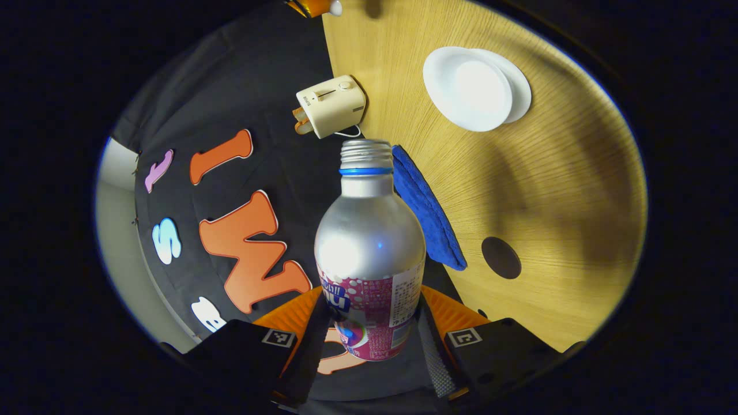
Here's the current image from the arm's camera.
which one closer to camera, the spot at pixel (237, 143) or the spot at pixel (425, 120)? -> the spot at pixel (425, 120)
At what distance from the camera does the spot at pixel (357, 170) appear? No need to be exact. -> 8 cm
What's the range from the camera to the spot at pixel (215, 248)? No need to be exact. -> 43 cm
In this picture, how far from the camera is the spot at pixel (432, 316)? No need to be exact. -> 9 cm
please estimate depth for the spot at pixel (358, 134)
No need to be exact. -> 57 cm
